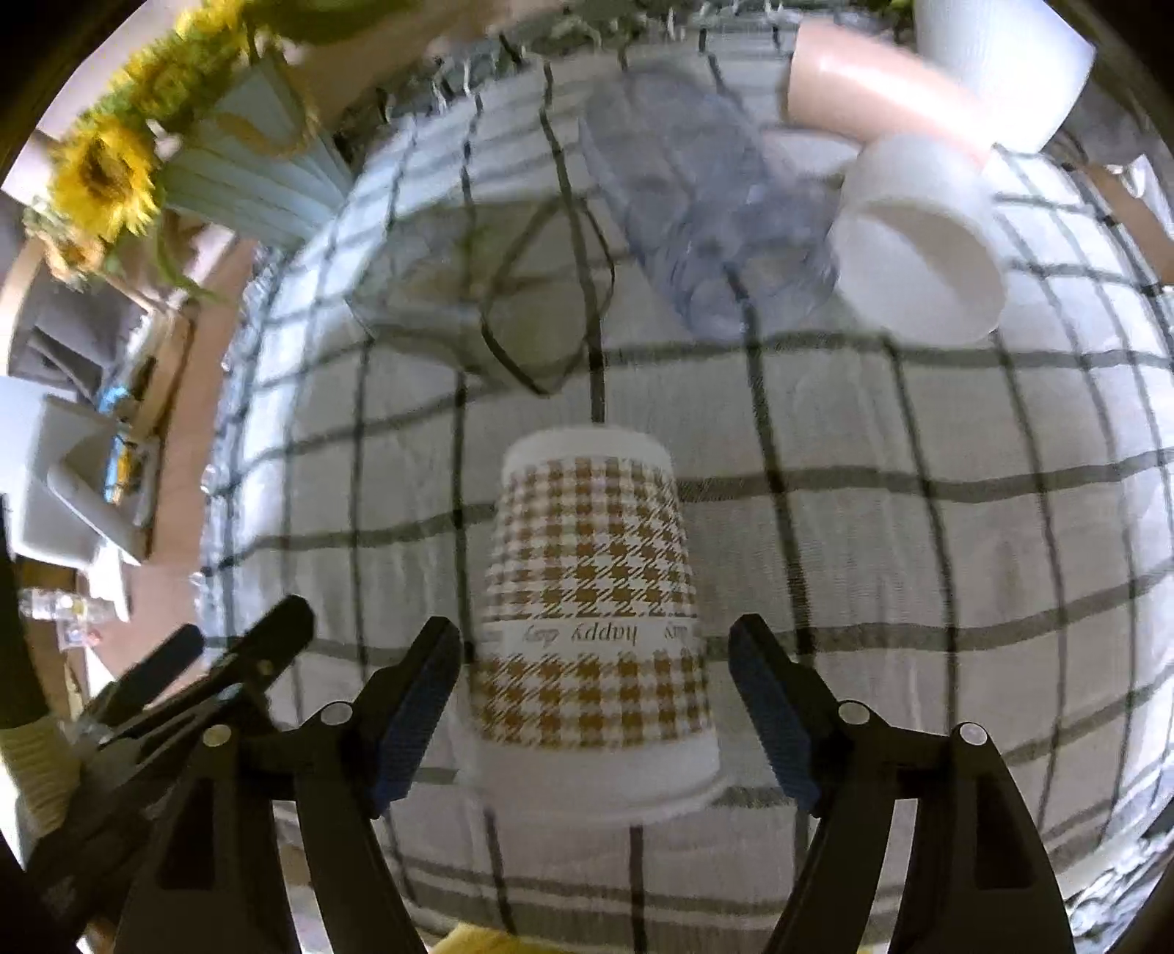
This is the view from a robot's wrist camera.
the cloth @ 952,528 is the destination; in depth from the camera, the white plant pot @ 271,200 goes closer
Camera depth of the white cup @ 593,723 relative to the white plant pot @ 271,200: closer.
If the white plant pot @ 271,200 were picked up and set down at the white cup, it would have traveled across the image to the right.
To be horizontally centred in the photo, the cloth @ 952,528 would need to move left.
the on-screen vertical direction for getting the cloth @ 952,528 to the white cup is down
